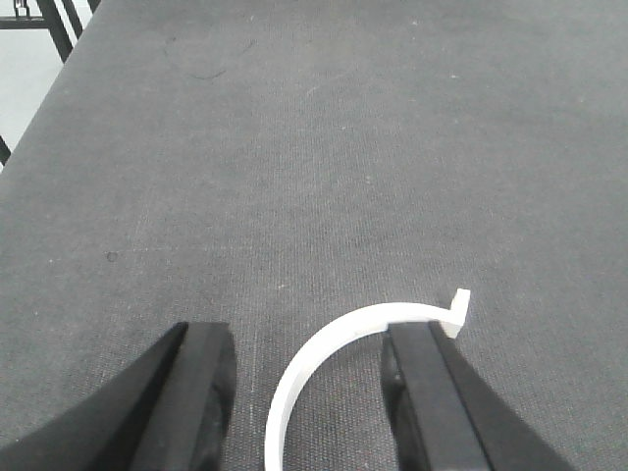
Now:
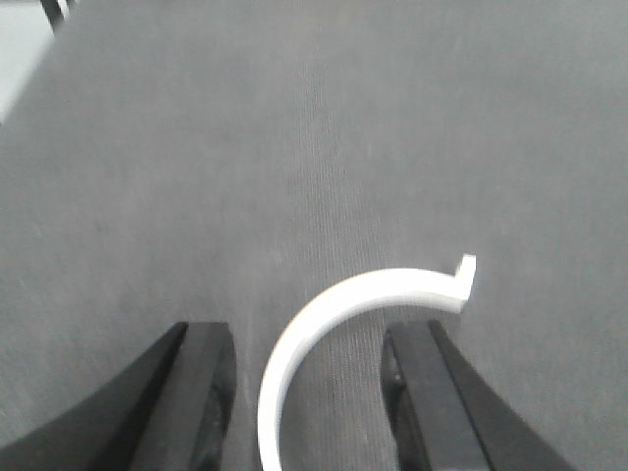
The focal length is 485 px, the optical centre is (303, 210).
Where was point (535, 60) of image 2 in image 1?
[527, 92]
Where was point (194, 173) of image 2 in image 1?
[200, 202]
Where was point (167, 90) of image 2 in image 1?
[173, 120]
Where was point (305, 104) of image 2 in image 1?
[306, 134]
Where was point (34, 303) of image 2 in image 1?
[46, 331]
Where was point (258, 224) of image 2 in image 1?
[262, 253]
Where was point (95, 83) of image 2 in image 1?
[103, 113]
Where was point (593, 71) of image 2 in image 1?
[583, 103]
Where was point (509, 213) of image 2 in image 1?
[503, 244]
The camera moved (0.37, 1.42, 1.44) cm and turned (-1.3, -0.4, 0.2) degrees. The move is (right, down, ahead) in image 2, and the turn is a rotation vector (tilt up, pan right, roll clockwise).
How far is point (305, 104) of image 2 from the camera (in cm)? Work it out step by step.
Match in image 1: (306, 134)
Lens distortion: small
Without the rotation = (306, 134) rotated by (1.3, 0.4, -0.2) degrees = (309, 123)
Disparity in y = 123 - 104 = 19 px
Pixels from centre = 123 - 210 = -87 px
Depth = (focal length · move down - pixels from centre · move ahead) / disparity = (485 · 1.42 - (-87) · 1.44) / 19 = (688.7 - (-125.28)) / 19 = 813.98 / 19 = 42.8 cm
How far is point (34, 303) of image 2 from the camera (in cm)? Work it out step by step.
Match in image 1: (46, 331)
Lens distortion: small
Without the rotation = (46, 331) rotated by (1.3, 0.4, -0.2) degrees = (52, 320)
Disparity in x = 52 - 34 = 18 px
Pixels from centre = 52 - 303 = -251 px
Depth = (focal length · move right - pixels from centre · move ahead) / disparity = (485 · 0.37 - (-251) · 1.44) / 18 = (179.45 - (-361.44)) / 18 = 540.89 / 18 = 30.0 cm
